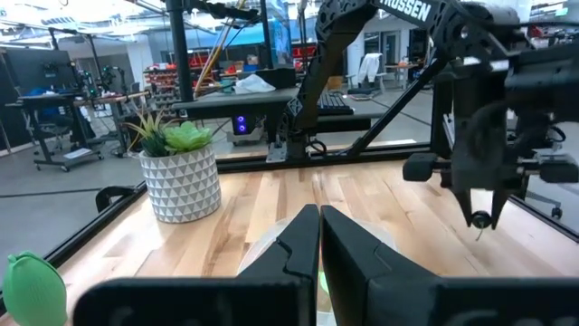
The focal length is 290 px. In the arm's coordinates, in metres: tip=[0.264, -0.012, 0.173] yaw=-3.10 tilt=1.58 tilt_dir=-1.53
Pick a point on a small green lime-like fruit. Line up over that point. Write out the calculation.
Small green lime-like fruit: at (33, 288)
Going straight down, the gripper lands: below the image
Error right in the image ≈ -0.300 m
Error up in the image ≈ 0.151 m
Image right, in the arm's axes = (cos(yaw), sin(yaw)) = (cos(-3.10), sin(-3.10)) = (-0.999, -0.042)
Image up, in the arm's axes = (-sin(yaw), cos(yaw)) = (0.042, -0.999)
Move = error right × image right + error up × image up = -0.300 × (-0.999, -0.042) + 0.151 × (0.042, -0.999) = (0.306, -0.138) m
Target = tip + move = (0.264, -0.012) + (0.306, -0.138) = (0.570, -0.150) m
Length of the move = √(0.306² + (-0.138)²) = 0.336 m
Lined up already (within 0.02 m)? 0.336 ≥ 0.02, so no
